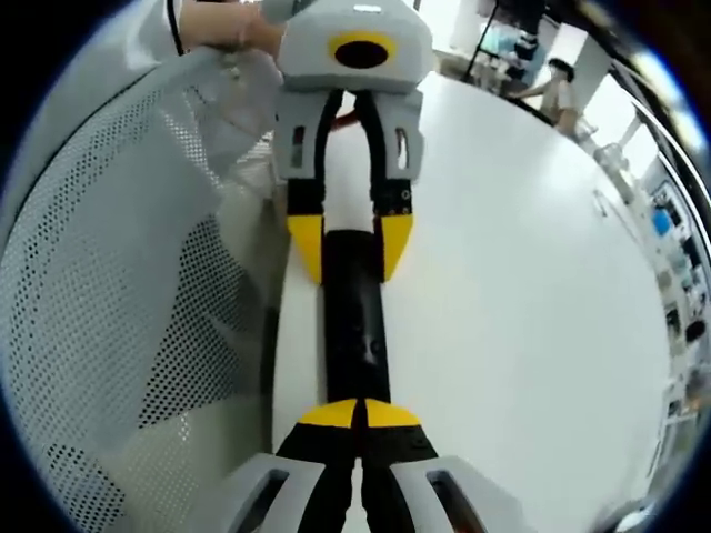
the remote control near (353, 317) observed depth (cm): 13.8
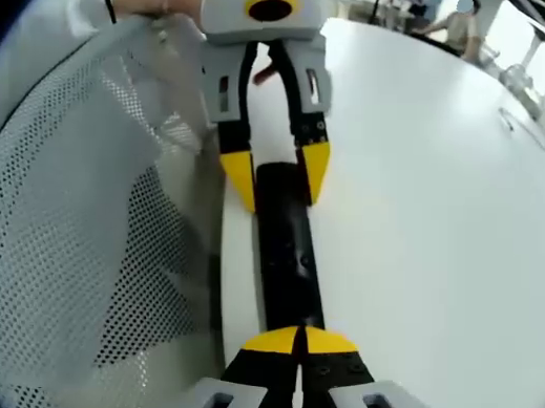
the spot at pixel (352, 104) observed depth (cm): 24.3
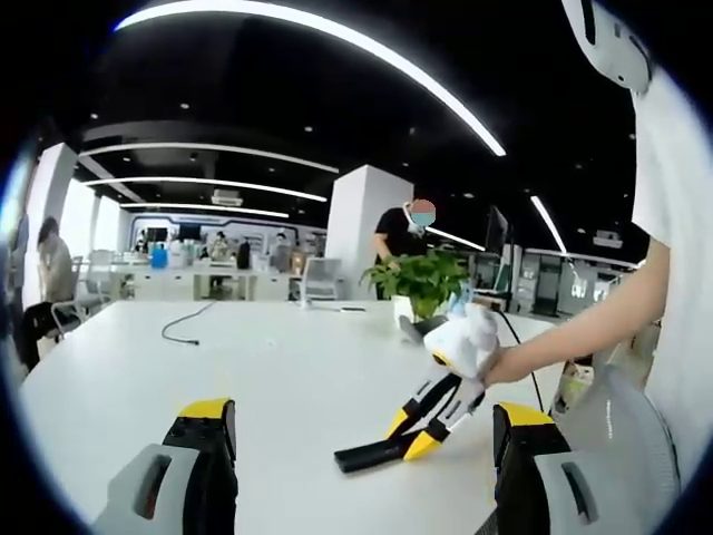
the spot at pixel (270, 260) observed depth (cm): 309.6
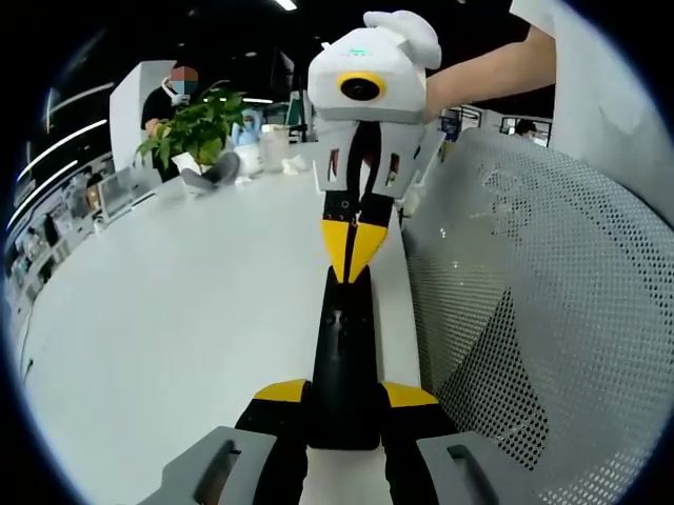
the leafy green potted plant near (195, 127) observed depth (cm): 38.3
